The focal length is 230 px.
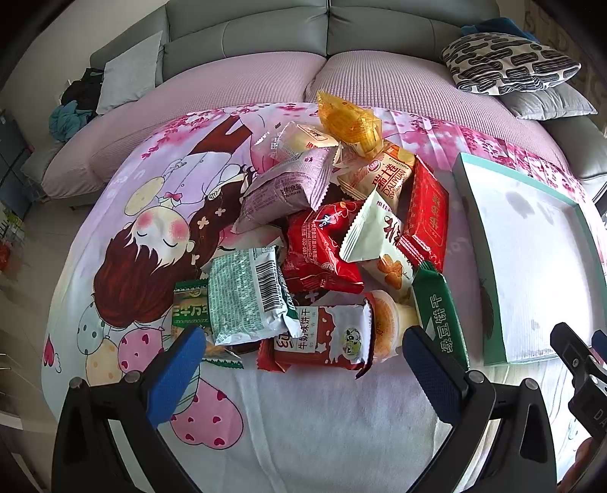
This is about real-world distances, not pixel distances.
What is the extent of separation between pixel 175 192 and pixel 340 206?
19.6 centimetres

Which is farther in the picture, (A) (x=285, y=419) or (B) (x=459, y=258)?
(B) (x=459, y=258)

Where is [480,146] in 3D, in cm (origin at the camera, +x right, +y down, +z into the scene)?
(28.3, -18.2, 25.6)

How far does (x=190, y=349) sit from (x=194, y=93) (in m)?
0.638

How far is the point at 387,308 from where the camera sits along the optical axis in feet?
0.455

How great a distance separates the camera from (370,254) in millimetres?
150

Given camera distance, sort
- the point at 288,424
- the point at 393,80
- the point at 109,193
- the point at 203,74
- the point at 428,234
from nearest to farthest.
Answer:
the point at 288,424
the point at 428,234
the point at 109,193
the point at 393,80
the point at 203,74

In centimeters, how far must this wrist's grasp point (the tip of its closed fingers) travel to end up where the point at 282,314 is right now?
1.2

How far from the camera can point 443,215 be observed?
188 mm

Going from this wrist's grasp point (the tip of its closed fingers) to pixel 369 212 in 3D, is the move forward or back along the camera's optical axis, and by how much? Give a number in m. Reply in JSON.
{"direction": "forward", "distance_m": 0.032}

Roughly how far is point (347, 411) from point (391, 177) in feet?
0.623

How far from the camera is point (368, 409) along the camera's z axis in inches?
5.35

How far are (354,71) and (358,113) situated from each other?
35.3 centimetres

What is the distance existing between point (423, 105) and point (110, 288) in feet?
1.830

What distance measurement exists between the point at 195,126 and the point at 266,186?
0.279m

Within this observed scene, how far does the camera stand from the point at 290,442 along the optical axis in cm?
12.8

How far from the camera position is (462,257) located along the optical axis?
0.180 metres

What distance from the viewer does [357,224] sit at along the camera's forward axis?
157 millimetres

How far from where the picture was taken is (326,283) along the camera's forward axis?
0.519 feet

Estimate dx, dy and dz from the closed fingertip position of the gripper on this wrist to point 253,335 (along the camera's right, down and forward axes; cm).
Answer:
(-3.0, 1.1, 0.6)

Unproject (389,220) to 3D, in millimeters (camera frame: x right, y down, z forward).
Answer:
(63, -29, 159)

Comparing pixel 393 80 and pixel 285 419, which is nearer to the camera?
pixel 285 419

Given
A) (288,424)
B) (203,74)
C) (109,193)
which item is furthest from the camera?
(203,74)

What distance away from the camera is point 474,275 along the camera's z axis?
171mm

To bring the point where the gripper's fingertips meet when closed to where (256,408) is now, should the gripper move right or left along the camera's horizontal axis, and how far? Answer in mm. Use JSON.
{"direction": "left", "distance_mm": 33}

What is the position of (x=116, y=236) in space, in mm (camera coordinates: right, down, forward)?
(-231, -31, 220)
